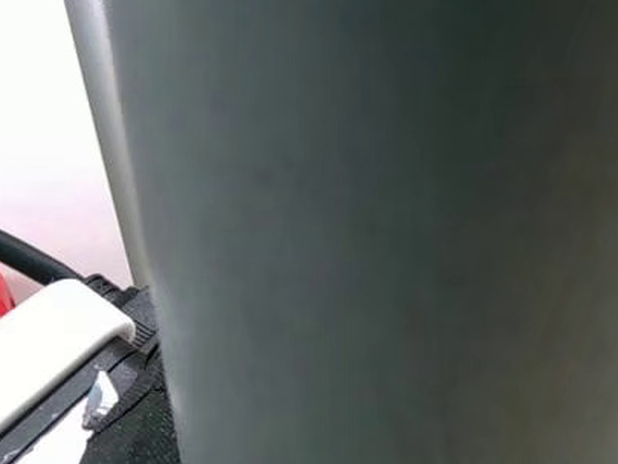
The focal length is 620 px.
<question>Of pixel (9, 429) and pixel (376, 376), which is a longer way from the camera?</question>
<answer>pixel (9, 429)</answer>
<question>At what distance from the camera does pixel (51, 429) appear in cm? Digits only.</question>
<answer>8.1</answer>
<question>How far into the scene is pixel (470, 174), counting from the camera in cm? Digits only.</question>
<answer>3.9</answer>
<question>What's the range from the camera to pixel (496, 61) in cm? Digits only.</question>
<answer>3.6</answer>
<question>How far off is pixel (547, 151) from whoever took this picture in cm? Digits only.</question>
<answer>3.8</answer>
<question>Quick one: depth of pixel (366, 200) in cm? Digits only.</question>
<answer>4.1</answer>
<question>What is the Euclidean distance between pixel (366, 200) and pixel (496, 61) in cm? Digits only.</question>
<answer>1.2</answer>
